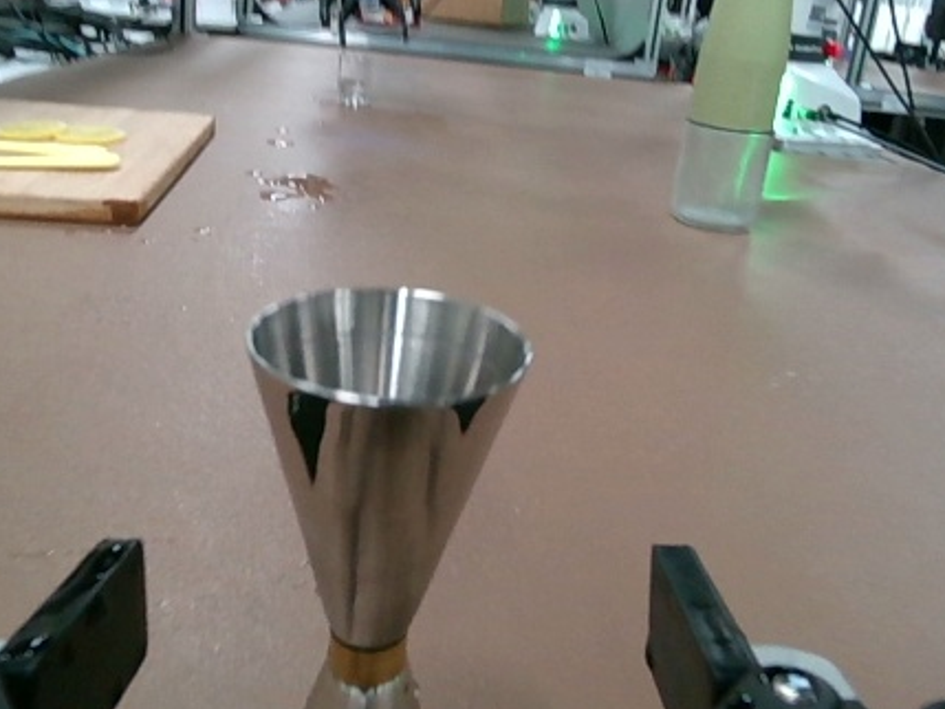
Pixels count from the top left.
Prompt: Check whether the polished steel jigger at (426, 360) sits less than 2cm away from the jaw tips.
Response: no

